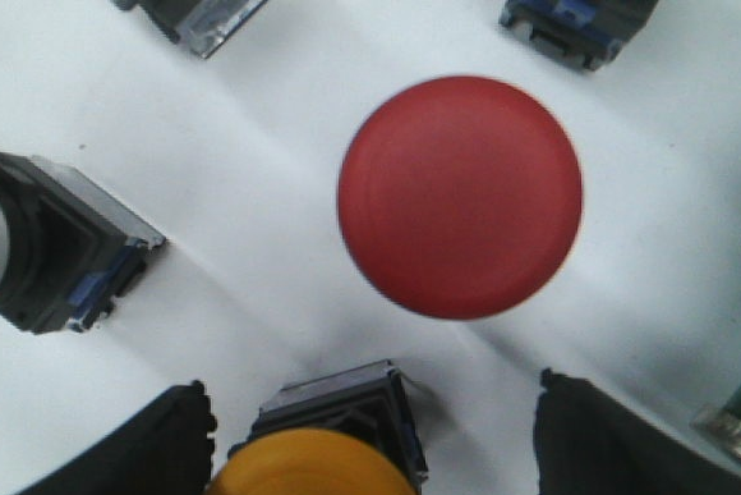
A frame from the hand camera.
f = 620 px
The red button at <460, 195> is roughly 3.8 cm across.
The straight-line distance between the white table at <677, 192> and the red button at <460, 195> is 9.9 cm.
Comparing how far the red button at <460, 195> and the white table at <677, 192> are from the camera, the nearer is the red button.
